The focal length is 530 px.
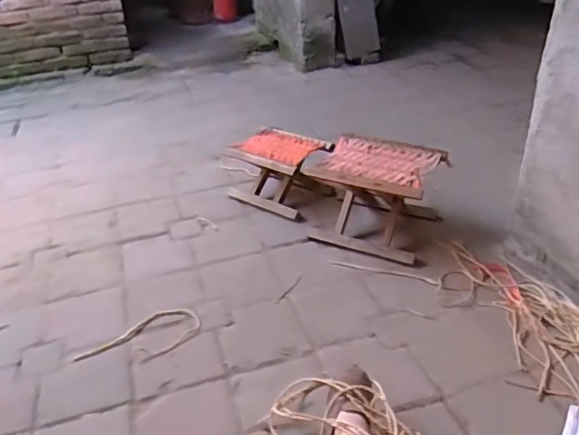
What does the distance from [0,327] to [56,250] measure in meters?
0.327

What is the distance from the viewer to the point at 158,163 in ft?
6.953

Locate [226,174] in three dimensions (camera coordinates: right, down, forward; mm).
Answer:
(-237, -160, 1978)

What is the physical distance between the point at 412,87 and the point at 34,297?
1920 millimetres

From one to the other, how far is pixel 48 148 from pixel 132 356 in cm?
139.2

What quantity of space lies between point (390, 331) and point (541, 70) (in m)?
0.706

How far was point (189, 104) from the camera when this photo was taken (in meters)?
2.731

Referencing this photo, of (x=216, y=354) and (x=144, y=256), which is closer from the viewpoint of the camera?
(x=216, y=354)

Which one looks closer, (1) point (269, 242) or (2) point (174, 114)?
(1) point (269, 242)

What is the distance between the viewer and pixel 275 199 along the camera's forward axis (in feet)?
5.774

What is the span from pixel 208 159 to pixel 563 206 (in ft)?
4.246

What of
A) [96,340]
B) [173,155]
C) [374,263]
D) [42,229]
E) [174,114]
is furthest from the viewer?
[174,114]

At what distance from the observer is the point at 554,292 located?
1399 millimetres

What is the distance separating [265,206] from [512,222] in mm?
752

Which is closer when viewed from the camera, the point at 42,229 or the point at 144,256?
the point at 144,256

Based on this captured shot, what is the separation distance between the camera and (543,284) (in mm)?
1434

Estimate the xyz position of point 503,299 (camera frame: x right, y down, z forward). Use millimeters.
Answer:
(538, 207, 1362)

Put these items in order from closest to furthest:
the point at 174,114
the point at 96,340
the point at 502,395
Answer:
1. the point at 502,395
2. the point at 96,340
3. the point at 174,114

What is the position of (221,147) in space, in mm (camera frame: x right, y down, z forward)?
(-286, -293, 2213)

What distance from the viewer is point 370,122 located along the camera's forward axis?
2.247 metres

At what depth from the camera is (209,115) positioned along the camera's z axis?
2.566 meters

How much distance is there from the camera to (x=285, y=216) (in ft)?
5.697

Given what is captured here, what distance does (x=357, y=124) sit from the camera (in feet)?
7.344
